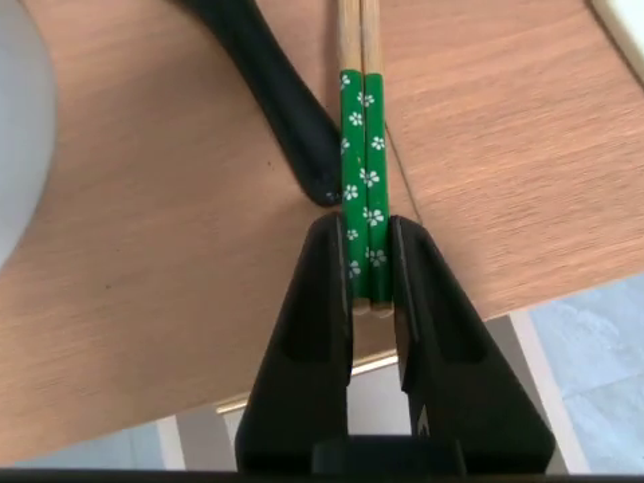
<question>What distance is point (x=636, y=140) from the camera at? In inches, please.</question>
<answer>6.6 inches</answer>
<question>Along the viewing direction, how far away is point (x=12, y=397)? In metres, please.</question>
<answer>0.161 metres</answer>
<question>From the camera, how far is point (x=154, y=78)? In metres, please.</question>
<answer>0.191 metres</answer>
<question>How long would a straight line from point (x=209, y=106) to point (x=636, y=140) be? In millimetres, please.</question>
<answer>171 millimetres</answer>
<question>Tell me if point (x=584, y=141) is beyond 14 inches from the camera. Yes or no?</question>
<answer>no</answer>
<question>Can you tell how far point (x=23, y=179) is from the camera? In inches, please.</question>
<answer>6.5 inches</answer>
